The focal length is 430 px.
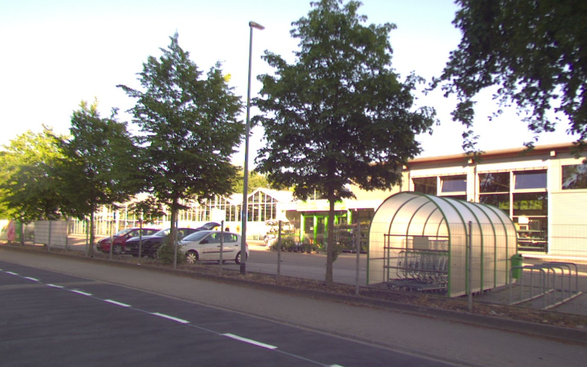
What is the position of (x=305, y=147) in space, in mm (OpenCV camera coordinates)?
(329, -858, 10693)

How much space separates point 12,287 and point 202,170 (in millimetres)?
6605

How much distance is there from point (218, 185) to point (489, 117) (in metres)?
10.4

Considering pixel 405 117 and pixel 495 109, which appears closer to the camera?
pixel 495 109

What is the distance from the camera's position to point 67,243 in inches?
849

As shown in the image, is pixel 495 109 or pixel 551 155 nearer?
pixel 495 109

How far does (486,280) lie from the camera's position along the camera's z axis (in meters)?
10.7

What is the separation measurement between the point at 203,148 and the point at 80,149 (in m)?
7.48

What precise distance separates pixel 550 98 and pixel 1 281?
13.7m

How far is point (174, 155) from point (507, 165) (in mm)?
21327

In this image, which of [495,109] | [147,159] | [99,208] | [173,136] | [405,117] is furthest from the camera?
[99,208]

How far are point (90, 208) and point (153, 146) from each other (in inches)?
284

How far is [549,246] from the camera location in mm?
6525

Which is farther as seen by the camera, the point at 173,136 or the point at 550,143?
the point at 550,143

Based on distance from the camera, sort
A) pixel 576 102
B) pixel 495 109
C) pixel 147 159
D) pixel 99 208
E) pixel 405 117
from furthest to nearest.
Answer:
pixel 99 208 → pixel 147 159 → pixel 405 117 → pixel 495 109 → pixel 576 102

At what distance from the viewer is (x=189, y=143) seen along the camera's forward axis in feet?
47.6

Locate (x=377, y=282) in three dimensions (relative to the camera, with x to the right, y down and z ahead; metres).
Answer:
(2.61, 2.95, 12.87)

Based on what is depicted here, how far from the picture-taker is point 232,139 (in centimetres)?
1552

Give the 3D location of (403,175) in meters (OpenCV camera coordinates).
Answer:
(2.85, -0.19, 10.90)

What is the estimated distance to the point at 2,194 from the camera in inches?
1170

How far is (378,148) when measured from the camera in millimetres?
9874

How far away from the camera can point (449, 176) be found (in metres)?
29.8

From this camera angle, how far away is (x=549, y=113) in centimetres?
714
